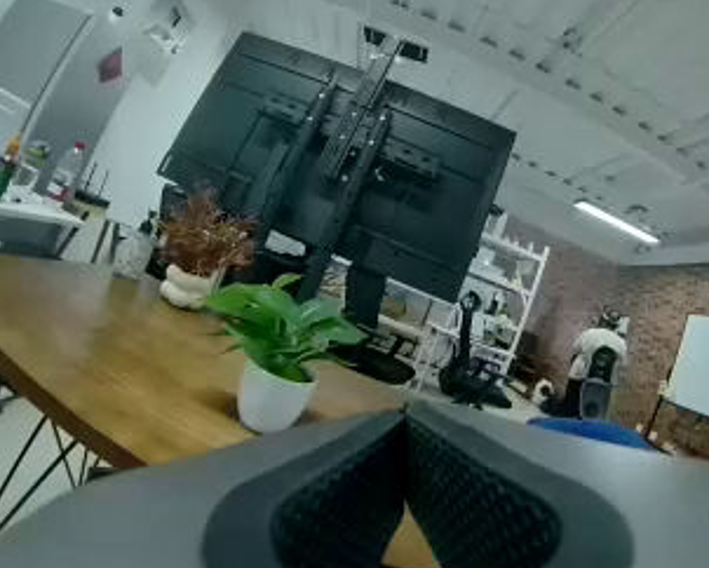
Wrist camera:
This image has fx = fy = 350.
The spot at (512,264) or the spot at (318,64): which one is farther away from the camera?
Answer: spot at (512,264)
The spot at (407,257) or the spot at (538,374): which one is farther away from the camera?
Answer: spot at (538,374)
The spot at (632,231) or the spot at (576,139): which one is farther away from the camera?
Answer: spot at (632,231)
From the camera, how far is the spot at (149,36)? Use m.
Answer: 1.91
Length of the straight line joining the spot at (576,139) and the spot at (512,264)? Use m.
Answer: 1.74
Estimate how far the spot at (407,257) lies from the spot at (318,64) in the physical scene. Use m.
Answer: 0.84
